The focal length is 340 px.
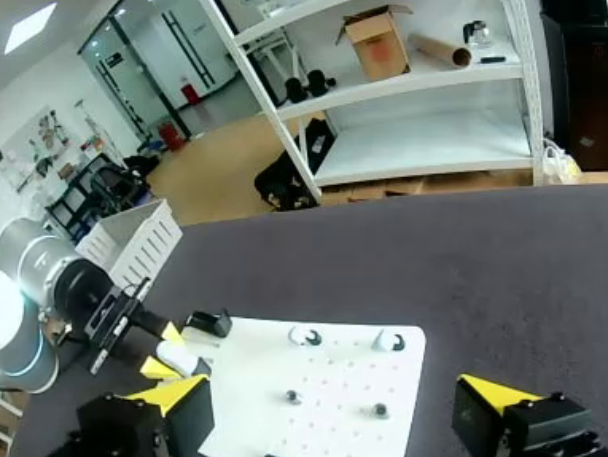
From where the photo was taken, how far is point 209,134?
413.4 cm

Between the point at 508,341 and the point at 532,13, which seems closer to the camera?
the point at 508,341

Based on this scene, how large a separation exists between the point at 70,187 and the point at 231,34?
3290 millimetres

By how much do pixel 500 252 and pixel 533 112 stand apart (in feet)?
3.614

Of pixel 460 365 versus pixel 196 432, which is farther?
pixel 460 365

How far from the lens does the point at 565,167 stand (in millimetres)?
1063

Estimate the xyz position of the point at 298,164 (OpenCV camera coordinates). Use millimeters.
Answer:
(-32, -328, 1717)

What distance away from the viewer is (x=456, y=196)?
36.8 centimetres

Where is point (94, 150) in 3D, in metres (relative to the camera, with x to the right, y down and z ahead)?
(-2.975, -1.167, 4.022)

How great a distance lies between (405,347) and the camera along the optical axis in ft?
0.851

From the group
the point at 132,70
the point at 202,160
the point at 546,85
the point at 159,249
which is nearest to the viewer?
the point at 159,249

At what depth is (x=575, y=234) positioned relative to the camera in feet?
0.833

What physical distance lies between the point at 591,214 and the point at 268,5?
5.258 ft

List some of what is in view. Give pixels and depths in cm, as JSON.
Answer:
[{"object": "board", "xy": [331, 443], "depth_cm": 22.5}]

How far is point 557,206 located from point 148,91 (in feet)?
16.050

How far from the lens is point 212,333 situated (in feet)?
1.188

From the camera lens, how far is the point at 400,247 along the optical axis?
35.1cm

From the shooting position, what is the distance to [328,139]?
1.982 m
